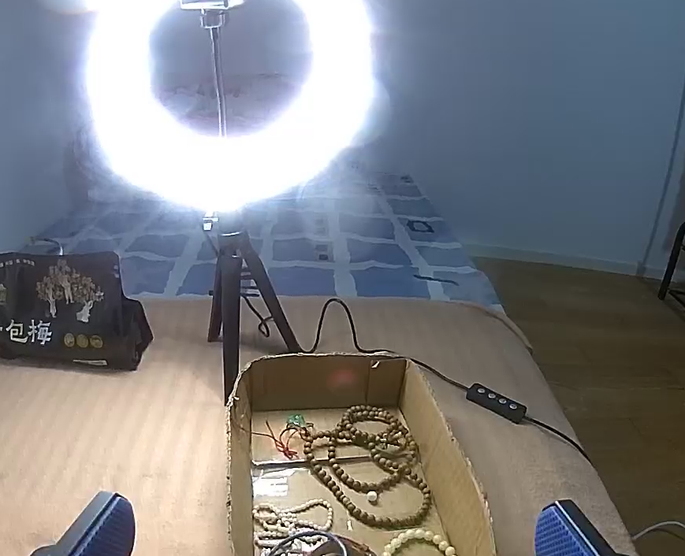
Input: closest to cam between the red-corded green charm seen at (292,427) and the wood floor seen at (682,407)?
Output: The red-corded green charm
Input: What's the depth to the black snack bag seen at (55,313)? Roughly is fine.
Output: 51 centimeters
Input: If you stretched a string from the black snack bag seen at (55,313) straight to the red-corded green charm seen at (292,427), how long would it be? Roughly is fine.
Output: 32 centimeters
Input: Can you tell how far the small tripod seen at (232,313) is from the camera? Roughly is fine.
Output: 50 centimeters
